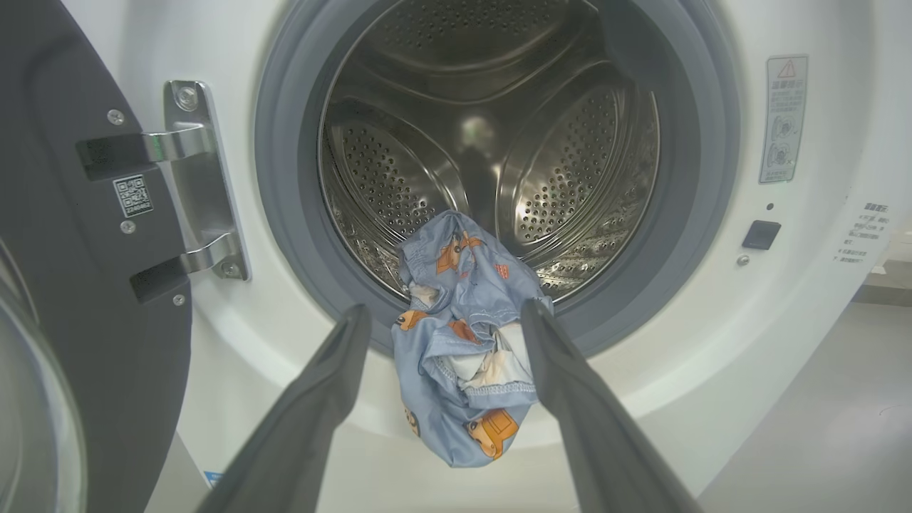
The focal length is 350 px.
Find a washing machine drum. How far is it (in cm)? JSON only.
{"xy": [501, 111], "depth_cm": 55.1}
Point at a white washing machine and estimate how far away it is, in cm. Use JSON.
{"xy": [704, 266], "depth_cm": 27.2}
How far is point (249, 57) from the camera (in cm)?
20.9
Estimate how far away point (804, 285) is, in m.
0.241
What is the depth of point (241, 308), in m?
0.287
